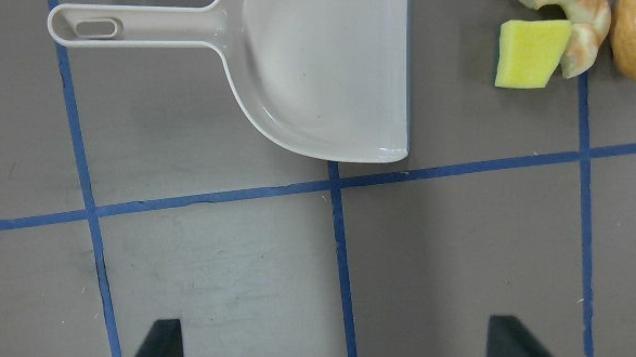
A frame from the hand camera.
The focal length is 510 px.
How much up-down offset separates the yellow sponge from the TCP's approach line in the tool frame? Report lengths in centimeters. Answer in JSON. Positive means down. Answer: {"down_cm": -11.1}
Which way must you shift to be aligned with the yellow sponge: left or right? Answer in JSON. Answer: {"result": "right"}
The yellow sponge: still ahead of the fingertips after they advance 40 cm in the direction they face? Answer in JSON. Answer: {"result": false}
